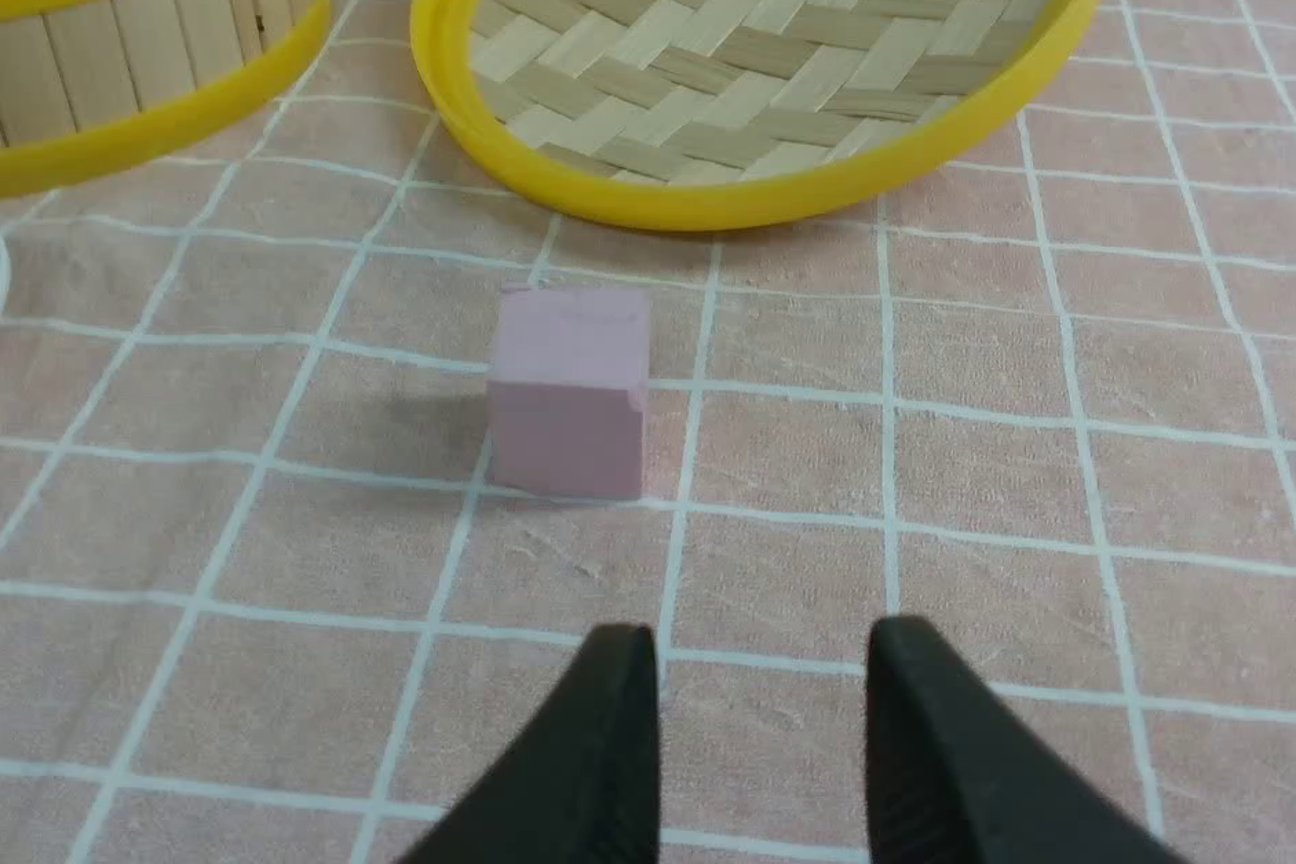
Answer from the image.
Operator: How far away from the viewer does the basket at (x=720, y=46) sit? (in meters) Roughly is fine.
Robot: 0.42 meters
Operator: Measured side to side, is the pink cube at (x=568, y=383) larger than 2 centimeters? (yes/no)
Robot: yes
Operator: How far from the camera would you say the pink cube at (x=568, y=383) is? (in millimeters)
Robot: 268 millimeters
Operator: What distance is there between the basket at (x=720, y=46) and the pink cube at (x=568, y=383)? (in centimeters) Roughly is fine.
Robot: 20 centimeters
